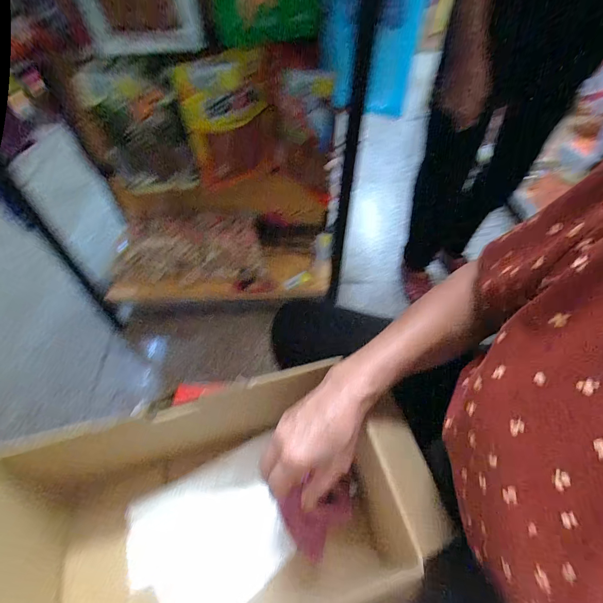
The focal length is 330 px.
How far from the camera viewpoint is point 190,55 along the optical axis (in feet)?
1.972

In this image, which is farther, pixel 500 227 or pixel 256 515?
pixel 500 227

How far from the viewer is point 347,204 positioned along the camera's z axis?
1.053 m

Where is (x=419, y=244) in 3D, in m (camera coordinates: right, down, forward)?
(0.418, -0.201, 1.171)

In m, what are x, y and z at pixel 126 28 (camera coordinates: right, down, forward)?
(-0.312, -0.486, 0.590)

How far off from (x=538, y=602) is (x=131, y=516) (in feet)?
1.331

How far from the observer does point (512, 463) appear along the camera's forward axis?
20.1 cm

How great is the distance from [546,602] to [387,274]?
102.8cm

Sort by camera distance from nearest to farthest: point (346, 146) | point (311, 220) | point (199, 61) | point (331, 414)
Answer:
point (331, 414)
point (199, 61)
point (346, 146)
point (311, 220)

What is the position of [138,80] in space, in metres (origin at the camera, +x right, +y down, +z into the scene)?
(-0.313, -0.425, 0.636)

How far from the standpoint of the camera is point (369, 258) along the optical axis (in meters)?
1.242

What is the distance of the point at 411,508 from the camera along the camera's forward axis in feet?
0.932

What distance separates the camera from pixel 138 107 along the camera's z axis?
67.6 cm

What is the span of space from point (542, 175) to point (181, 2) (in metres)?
1.187

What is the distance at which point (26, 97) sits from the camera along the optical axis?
0.795 m

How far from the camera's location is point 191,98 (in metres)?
0.673

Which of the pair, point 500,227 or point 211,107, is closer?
point 211,107

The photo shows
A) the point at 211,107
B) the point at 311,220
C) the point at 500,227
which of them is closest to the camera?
the point at 211,107

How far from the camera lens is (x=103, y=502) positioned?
0.415 meters

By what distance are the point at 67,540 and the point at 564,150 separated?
61.94 inches

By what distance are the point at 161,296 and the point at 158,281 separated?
5.1 cm
